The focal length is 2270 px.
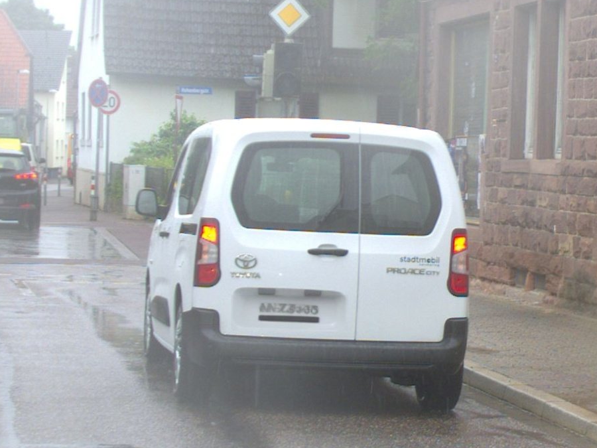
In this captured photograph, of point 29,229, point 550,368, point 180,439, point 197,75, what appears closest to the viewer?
point 180,439

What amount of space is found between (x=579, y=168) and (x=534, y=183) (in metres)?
1.72

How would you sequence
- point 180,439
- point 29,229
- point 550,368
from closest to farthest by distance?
point 180,439, point 550,368, point 29,229

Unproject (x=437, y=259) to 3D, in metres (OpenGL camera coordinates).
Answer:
(0.83, -0.21, -13.64)

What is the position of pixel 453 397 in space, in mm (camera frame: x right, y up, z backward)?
(946, -1052, -13872)

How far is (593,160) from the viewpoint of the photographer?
21961 mm

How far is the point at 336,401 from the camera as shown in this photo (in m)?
13.6

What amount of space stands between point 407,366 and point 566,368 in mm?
3370

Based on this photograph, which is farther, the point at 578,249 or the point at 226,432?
the point at 578,249

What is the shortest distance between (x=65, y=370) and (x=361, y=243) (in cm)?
336

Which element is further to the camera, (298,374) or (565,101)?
(565,101)

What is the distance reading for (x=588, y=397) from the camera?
48.8 ft

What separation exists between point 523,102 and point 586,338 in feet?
19.5

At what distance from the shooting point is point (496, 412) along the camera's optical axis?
14559 mm

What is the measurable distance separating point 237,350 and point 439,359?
1208 millimetres

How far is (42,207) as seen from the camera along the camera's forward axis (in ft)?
134

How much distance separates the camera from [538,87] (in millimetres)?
24356

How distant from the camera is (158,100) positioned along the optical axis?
54747 mm

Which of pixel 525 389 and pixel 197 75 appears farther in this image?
pixel 197 75

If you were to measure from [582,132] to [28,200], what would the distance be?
19.5m

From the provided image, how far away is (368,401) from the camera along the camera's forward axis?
13710mm

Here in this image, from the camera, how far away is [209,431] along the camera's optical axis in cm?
1327

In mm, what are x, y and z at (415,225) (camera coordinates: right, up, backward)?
(708, -9, -13690)
